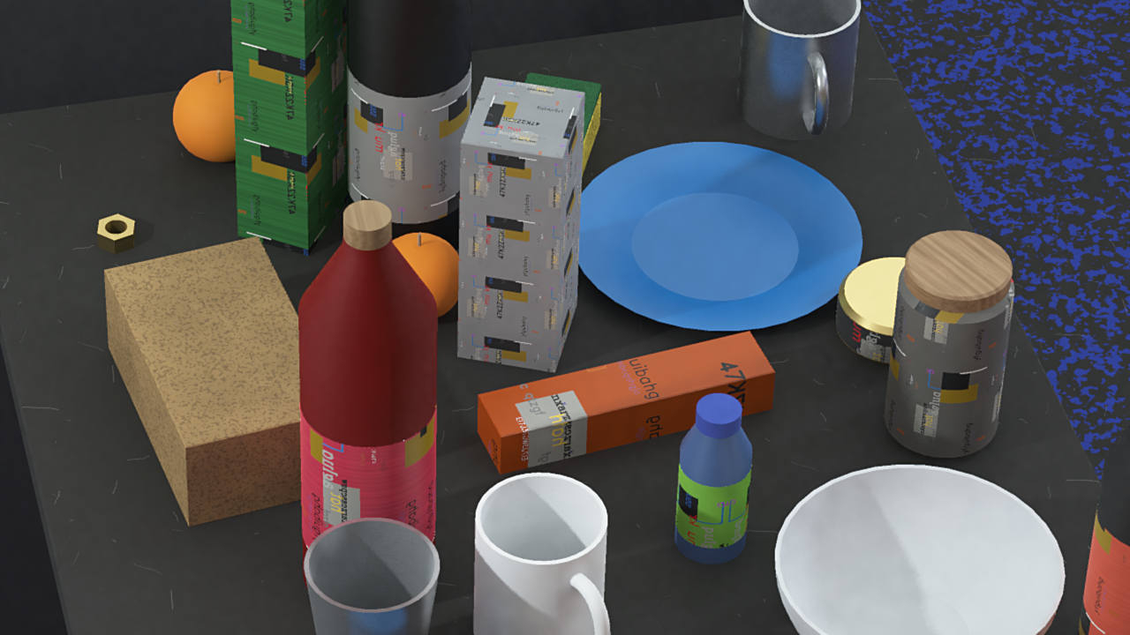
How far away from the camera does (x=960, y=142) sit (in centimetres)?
448.9

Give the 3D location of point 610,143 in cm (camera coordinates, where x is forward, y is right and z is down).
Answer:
(320.9, 3.4, -13.1)

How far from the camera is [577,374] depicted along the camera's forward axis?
2959mm

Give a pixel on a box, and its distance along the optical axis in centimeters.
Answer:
(620, 401), 293.9 centimeters

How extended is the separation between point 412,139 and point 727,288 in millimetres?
256

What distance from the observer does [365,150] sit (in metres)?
3.040

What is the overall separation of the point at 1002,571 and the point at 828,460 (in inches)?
6.73

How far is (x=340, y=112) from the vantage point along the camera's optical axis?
308.1cm

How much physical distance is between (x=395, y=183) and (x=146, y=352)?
0.804 ft

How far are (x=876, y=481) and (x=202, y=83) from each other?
0.626 meters

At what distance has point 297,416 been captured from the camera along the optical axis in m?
2.863

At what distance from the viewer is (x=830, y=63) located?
317.6cm

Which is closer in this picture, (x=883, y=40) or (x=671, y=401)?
(x=671, y=401)

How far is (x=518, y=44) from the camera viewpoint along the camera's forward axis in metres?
3.441

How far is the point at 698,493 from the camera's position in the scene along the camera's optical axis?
2.834 m

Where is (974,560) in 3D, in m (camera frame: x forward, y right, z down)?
(2.854, 0.273, 0.162)

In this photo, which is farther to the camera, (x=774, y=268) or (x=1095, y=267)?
(x=1095, y=267)

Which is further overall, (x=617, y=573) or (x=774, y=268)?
(x=774, y=268)
